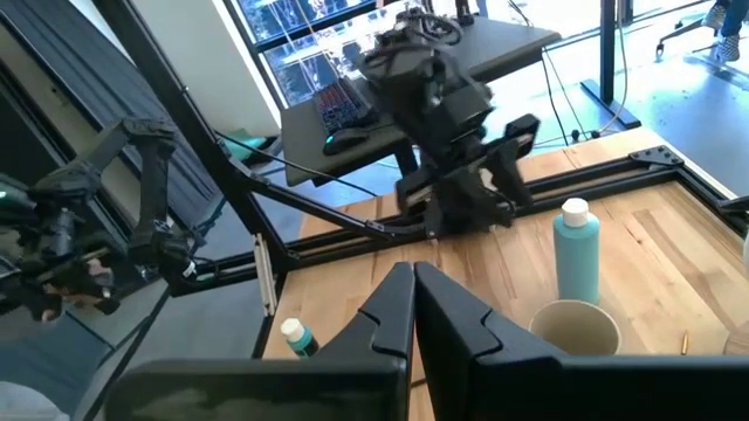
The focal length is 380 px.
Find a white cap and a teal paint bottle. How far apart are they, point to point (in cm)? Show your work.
White cap: at (576, 212), depth ≈ 42.5 cm
Teal paint bottle: at (300, 339), depth ≈ 52.2 cm
Gap across the image ≈ 37.5 cm
Depth gap = 52.2 − 42.5 = 9.7 cm
Distance = √(gap across the image² + depth gap²) = √(37.5² + 9.7²) = 38.7 cm
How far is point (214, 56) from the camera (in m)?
3.255
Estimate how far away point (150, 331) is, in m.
2.095
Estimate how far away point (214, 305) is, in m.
2.091
